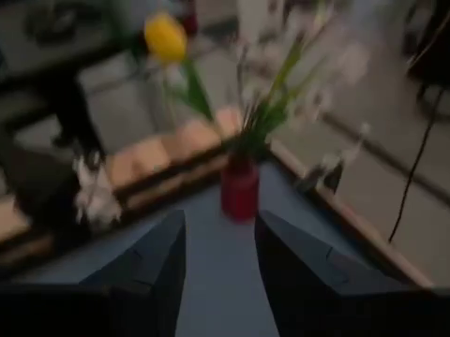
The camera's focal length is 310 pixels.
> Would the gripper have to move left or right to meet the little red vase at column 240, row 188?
That's right.
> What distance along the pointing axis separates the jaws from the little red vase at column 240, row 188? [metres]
Approx. 0.295 m.
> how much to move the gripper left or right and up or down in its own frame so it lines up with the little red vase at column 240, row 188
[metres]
Shift 0.053 m to the right and 0.119 m down.
